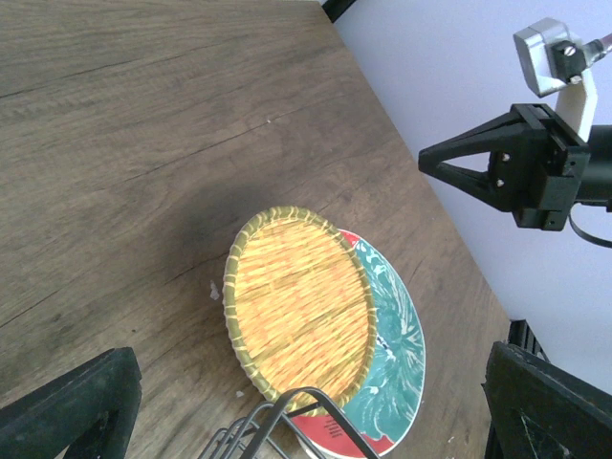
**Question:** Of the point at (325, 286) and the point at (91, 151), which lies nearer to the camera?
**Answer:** The point at (91, 151) is in front.

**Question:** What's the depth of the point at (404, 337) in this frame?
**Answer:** I'd estimate 41.4 centimetres.

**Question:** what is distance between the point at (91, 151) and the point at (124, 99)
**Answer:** 6.6 centimetres or so.

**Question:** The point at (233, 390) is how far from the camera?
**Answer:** Depth: 30.4 centimetres.

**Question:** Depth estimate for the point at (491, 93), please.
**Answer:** Maybe 62.8 centimetres.

